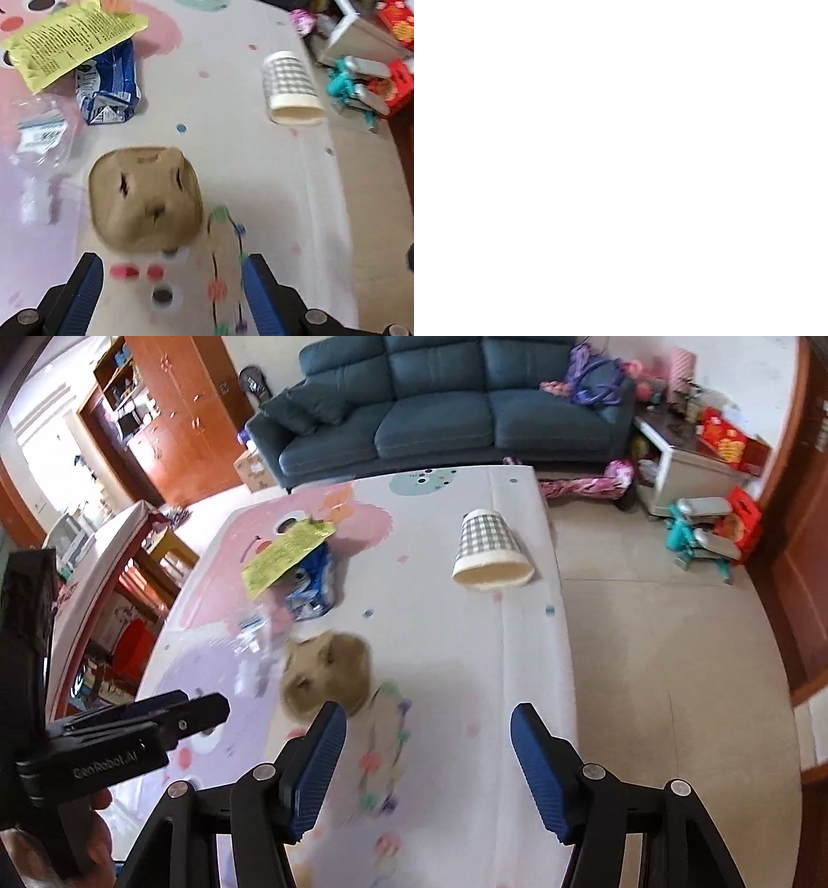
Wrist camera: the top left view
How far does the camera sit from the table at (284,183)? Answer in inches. That's 13.5 in.
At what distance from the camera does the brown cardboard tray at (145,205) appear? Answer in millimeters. Roughly 234 mm from the viewpoint.
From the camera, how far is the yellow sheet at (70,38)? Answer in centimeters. About 27.0 cm from the camera.
